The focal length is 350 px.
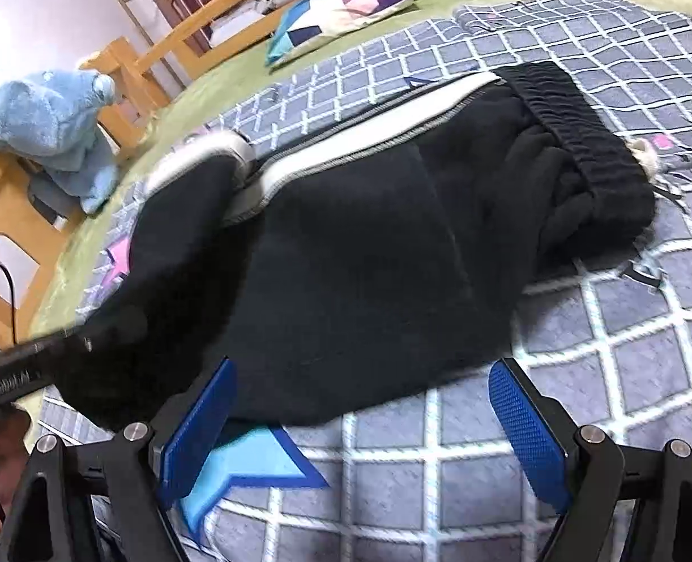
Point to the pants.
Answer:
[384, 249]

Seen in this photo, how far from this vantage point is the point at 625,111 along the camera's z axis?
7.56 inches

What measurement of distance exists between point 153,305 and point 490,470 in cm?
21.0

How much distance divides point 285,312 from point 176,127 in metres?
0.884

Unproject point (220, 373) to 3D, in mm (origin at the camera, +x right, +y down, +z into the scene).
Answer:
(-38, 28, 97)

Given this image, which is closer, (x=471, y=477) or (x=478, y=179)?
(x=471, y=477)

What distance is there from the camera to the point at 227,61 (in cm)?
94.9

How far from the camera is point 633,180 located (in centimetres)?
13.1

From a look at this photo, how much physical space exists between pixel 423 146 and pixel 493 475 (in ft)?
0.632

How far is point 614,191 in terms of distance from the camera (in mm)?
135

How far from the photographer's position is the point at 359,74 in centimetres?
39.7

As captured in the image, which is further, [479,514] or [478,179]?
[478,179]

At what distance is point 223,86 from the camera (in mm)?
824

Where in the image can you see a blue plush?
(50, 131)

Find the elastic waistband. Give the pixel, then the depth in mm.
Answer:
(577,131), 158 mm

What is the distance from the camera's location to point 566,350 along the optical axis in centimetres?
13.8

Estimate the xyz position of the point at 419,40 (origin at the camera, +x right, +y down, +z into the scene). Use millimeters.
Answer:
(107, -359, 424)

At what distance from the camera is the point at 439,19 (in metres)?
0.437

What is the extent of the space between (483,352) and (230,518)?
17.1 cm

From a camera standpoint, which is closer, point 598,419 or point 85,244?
point 598,419

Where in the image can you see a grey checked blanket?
[639, 334]
